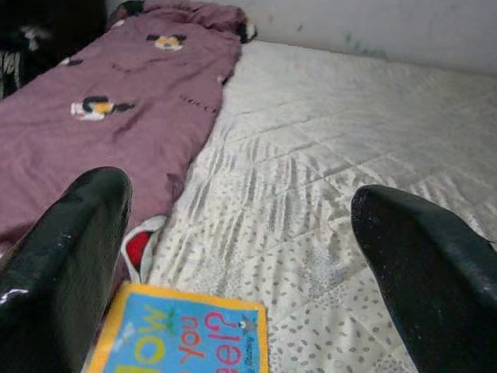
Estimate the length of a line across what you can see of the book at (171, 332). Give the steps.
Real span: about 18.7 cm
Edge pixels: (102, 332), (266, 332)
Apparent span = 266 - 102 = 164 px
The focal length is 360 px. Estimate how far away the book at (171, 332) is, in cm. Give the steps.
Distance = focal length * real span / apparent span = 360 * 18.7 / 164 = 41.0 cm
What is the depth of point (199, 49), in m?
1.130
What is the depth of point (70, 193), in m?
0.081
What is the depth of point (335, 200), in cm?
63.1
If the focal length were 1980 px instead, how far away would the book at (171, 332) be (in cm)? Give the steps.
Distance = focal length * real span / apparent span = 1980 * 18.7 / 164 = 225.8 cm
